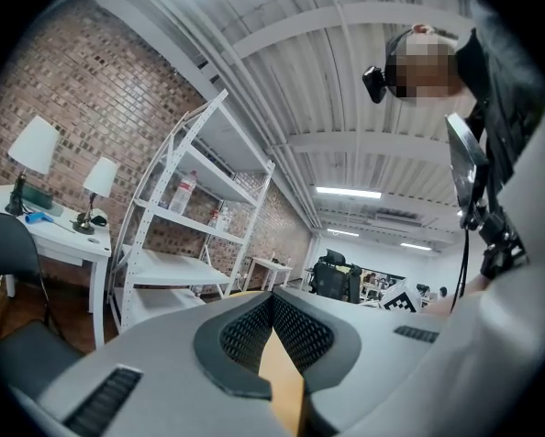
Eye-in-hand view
point 319,240 depth estimate: 4.76 m
point 337,166 range from camera: 2.45 m
point 278,111 depth: 1.73 m
greater camera distance (point 228,206, point 176,243): point 228,206
distance point 252,198 to point 319,240: 4.05 m
distance from point 176,243 to point 228,206: 0.82 m
